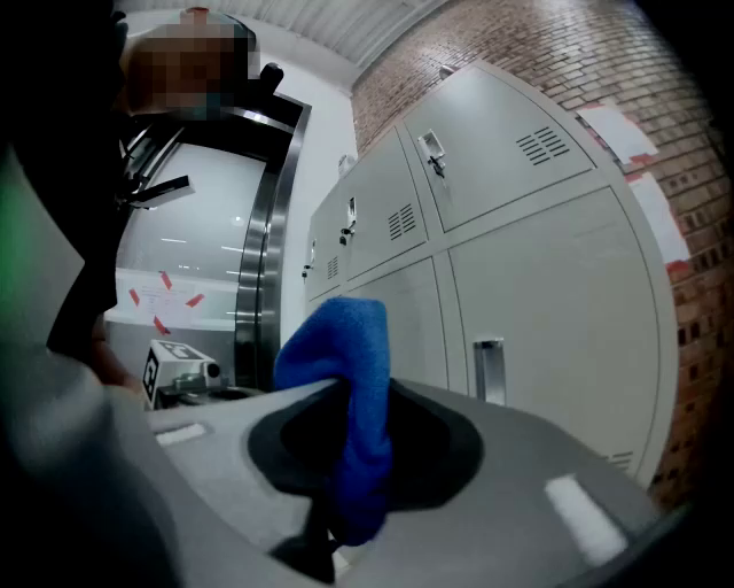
range to the cloth located at (338,334):
10 centimeters.
the surface at (411,198) distance from viewpoint:
33 centimeters.
how much farther the surface at (401,339) is than the surface at (440,364):
7 centimeters.
the surface at (477,254) distance to camera:
23 centimeters.
deeper object, the surface at (465,214) vs the surface at (251,310):
The surface at (251,310).
depth reading for the surface at (449,196):
27 centimeters.
the surface at (251,310) to the cloth located at (338,334) dist:
82 centimeters.
